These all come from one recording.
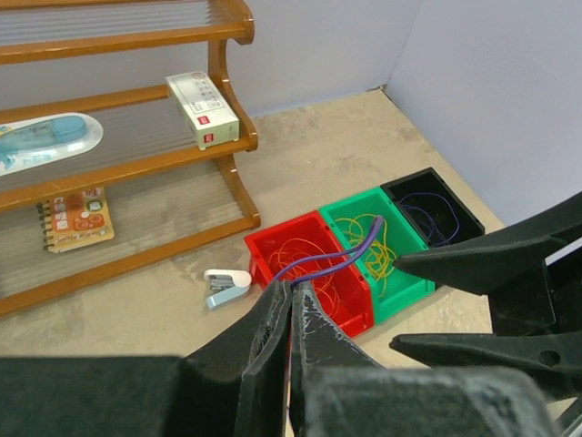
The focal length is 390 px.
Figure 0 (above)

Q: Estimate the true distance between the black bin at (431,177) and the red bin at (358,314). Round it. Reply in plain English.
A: Roughly 11 inches in a straight line.
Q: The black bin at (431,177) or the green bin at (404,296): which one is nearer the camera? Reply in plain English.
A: the green bin
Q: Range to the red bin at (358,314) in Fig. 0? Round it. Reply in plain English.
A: It's 21 inches away.
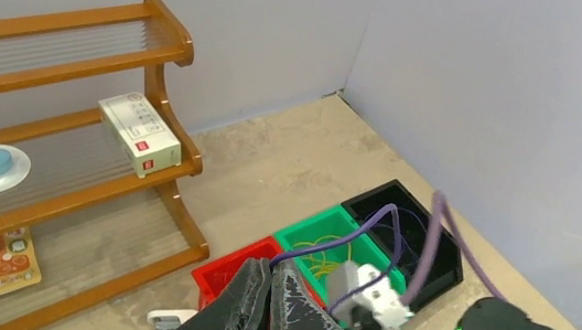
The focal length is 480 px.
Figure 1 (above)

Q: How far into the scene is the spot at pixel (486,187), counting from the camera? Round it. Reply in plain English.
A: 33 inches, roughly.
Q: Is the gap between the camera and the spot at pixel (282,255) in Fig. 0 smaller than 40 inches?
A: yes
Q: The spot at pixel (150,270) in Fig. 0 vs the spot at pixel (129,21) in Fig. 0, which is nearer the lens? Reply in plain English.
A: Looks like the spot at pixel (129,21) in Fig. 0.
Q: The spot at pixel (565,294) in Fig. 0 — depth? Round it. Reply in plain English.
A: It's 8 inches away.
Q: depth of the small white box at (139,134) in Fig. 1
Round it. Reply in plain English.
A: It's roughly 22 inches from the lens.
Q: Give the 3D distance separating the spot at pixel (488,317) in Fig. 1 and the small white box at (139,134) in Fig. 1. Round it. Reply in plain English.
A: Looks like 16 inches.
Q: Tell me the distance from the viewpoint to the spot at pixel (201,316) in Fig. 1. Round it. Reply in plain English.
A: About 4 inches from the camera.
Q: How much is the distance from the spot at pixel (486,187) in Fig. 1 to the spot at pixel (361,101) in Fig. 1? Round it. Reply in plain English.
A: Looks like 13 inches.
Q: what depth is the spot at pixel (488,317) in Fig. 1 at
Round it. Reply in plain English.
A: It's roughly 13 inches from the lens.
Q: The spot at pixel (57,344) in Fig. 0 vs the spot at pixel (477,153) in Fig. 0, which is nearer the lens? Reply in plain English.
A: The spot at pixel (57,344) in Fig. 0, by the look of it.
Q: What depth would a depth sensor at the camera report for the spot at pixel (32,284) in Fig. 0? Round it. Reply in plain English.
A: It's roughly 20 inches from the lens.
